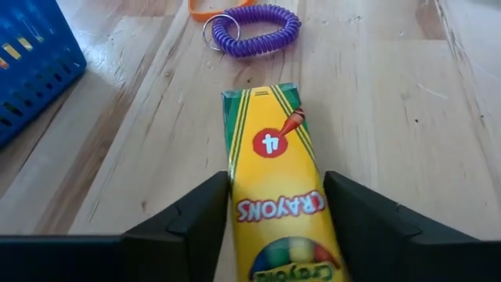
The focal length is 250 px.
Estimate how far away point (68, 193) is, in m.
0.14
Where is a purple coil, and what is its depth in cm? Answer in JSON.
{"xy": [264, 43], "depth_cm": 16.1}
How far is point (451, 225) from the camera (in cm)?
10.8
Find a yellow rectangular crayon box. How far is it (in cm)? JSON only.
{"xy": [286, 244], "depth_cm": 8.3}
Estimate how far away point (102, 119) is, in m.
0.16
